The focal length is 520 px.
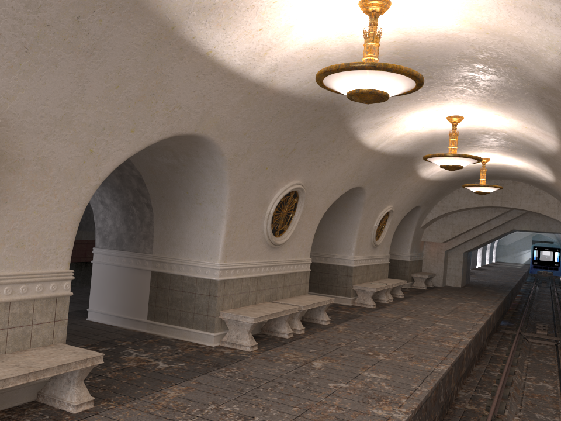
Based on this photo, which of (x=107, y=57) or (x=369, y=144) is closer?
(x=107, y=57)

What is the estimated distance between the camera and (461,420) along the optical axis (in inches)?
324

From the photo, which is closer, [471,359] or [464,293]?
[471,359]

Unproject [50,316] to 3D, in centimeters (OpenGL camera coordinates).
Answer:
(-225, -103, -510)

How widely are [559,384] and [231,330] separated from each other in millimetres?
7956

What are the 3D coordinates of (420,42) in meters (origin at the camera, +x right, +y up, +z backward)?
(1.56, 1.87, -5.77)

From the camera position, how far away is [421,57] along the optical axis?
20.6 feet

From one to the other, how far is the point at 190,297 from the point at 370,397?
3.25 metres

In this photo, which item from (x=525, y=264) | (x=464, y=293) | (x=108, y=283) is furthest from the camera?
(x=525, y=264)

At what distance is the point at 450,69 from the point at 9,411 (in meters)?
6.14

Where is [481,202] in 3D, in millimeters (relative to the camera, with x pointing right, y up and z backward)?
(6945, 292, -17867)

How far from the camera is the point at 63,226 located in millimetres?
5130

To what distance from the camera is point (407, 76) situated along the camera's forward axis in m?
4.52

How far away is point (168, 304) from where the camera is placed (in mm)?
8062

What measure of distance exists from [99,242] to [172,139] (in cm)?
311

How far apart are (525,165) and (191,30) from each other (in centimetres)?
1085

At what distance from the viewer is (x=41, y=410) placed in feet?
15.5

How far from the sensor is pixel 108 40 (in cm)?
438

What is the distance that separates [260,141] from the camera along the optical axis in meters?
7.26

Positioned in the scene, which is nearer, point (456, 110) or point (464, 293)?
point (456, 110)

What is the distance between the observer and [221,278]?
7705 millimetres

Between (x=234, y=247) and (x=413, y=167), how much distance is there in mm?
6482

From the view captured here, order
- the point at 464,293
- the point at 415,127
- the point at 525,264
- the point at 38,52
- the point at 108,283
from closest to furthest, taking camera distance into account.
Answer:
the point at 38,52, the point at 108,283, the point at 415,127, the point at 464,293, the point at 525,264
